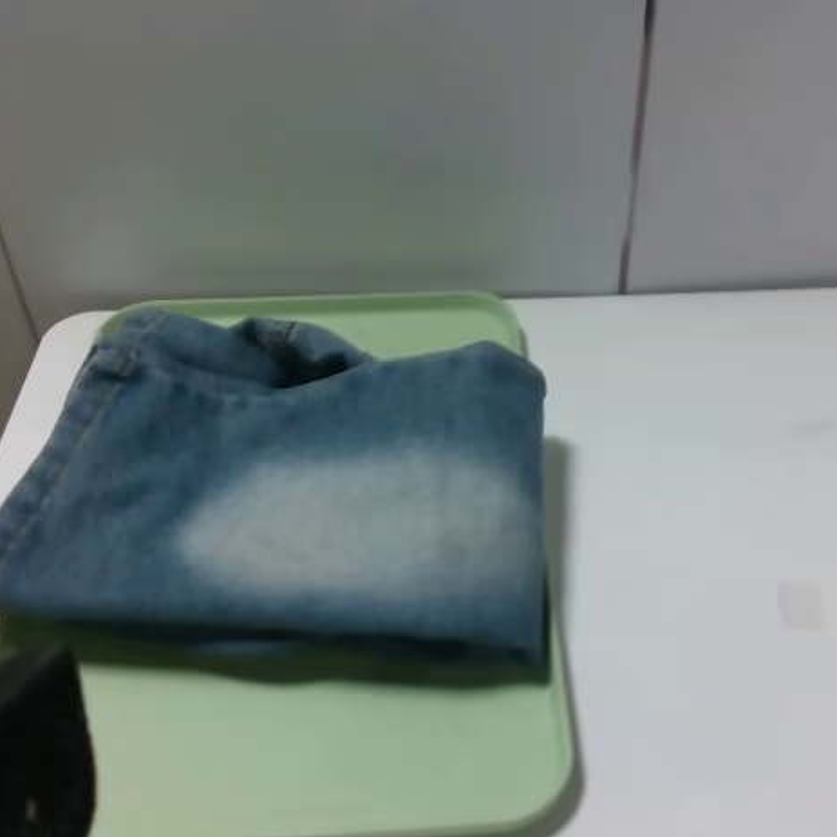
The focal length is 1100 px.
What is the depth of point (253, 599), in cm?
47.4
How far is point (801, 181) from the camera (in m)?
0.672
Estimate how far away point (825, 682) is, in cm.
49.4
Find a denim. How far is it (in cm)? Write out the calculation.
Position in the image: (248, 479)
Edges: (34, 463), (540, 505)
Span in pixels = √((540 − 34)² + (505 − 463)²) = 508 px
Real span ≈ 24.1 cm
Depth = focal length × real span ÷ span in pixels = 1100 × 24.1 ÷ 508 = 52.2 cm
